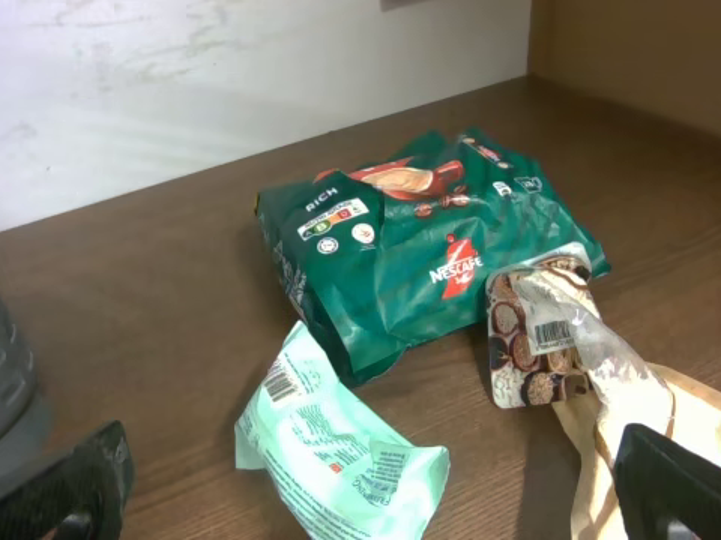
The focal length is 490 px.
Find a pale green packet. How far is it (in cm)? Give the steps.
Location: (341, 441)
Endpoints: (290, 509), (374, 413)
Apparent size = √((374 − 290)² + (509 − 413)²) = 128 px
Physical size ≈ 6.4 cm
Depth = focal length × physical size / apparent size = 490 × 6.4 / 128 = 24.5 cm
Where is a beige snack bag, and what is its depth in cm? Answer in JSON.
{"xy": [619, 377], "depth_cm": 23.9}
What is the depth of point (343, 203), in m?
0.330
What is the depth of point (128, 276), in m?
0.435
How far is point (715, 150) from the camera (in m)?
0.487
